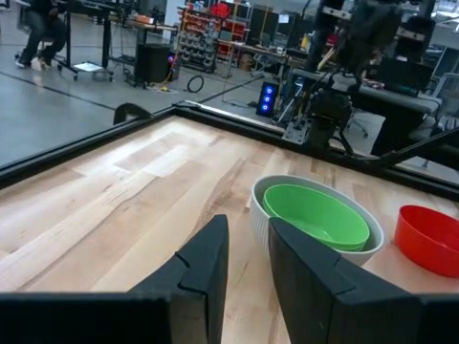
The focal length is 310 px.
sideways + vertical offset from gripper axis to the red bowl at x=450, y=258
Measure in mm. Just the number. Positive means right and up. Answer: [303, -194]
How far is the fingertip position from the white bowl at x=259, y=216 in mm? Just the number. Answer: 239
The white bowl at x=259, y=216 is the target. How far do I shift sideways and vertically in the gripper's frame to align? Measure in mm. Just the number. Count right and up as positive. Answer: [32, -104]
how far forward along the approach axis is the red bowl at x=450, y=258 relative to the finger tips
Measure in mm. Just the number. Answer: 260
